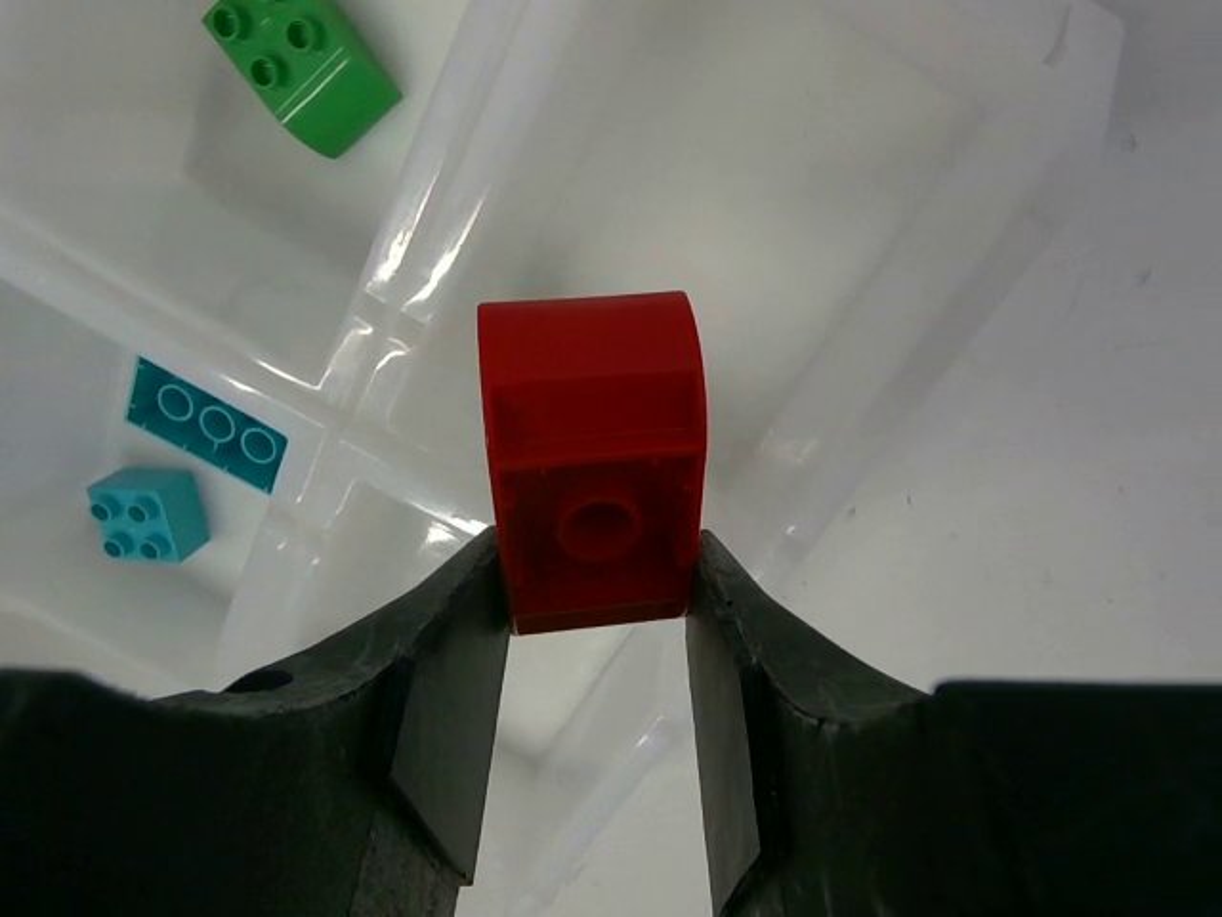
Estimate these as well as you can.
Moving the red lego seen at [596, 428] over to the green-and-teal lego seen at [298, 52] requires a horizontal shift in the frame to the left.
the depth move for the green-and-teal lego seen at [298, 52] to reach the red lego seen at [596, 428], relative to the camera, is closer
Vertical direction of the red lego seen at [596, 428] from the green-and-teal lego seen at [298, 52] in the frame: down
